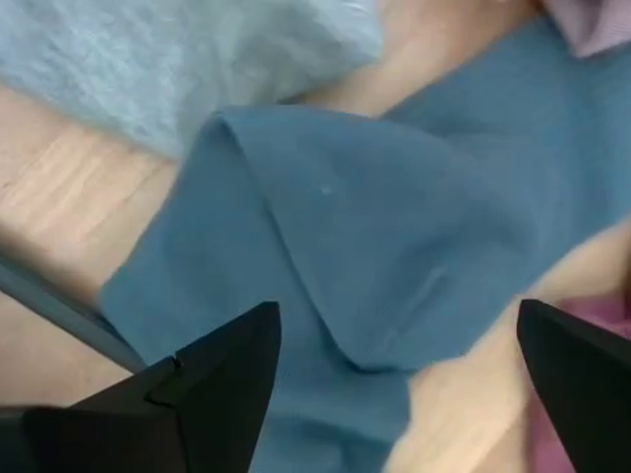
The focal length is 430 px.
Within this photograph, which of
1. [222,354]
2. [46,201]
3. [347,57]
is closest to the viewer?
[222,354]

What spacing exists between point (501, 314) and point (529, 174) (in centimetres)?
5.2

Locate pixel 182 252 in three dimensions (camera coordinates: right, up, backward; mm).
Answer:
(-40, -5, -134)

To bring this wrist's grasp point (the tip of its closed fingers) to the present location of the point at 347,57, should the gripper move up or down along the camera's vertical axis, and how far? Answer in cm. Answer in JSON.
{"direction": "up", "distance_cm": 6.6}

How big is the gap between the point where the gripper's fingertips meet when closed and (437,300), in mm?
32

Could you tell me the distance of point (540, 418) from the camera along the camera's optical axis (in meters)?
0.154

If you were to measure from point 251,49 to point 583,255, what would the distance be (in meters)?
0.136

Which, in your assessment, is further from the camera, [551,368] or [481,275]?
[481,275]

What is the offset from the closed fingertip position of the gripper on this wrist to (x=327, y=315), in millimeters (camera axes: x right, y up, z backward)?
(-17, -5, -28)

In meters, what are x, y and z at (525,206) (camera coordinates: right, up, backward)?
(0.069, 0.010, -0.134)

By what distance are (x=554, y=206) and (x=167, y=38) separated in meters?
0.131

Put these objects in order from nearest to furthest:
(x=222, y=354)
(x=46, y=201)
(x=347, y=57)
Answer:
(x=222, y=354) → (x=347, y=57) → (x=46, y=201)

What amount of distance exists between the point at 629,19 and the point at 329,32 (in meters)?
0.088

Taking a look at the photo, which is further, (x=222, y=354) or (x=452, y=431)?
(x=452, y=431)

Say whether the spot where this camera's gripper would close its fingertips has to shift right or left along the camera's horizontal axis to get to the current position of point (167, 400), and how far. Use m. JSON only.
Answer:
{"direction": "left", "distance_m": 0.042}

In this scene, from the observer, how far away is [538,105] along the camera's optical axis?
14.2 centimetres

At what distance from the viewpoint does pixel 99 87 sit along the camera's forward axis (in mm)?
113

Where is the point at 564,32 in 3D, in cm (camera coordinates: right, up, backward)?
(8.2, 6.8, -13.3)

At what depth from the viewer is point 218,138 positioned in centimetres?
12.5

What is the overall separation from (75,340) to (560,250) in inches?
6.53

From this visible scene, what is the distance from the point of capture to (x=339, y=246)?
5.20 inches

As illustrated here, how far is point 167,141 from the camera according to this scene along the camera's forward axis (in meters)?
0.123

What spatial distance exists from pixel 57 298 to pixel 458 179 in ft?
0.412

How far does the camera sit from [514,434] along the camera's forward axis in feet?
0.514

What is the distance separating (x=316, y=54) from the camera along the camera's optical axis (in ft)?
0.350

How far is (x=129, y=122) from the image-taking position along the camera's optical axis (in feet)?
0.390

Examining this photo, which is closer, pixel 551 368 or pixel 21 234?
pixel 551 368
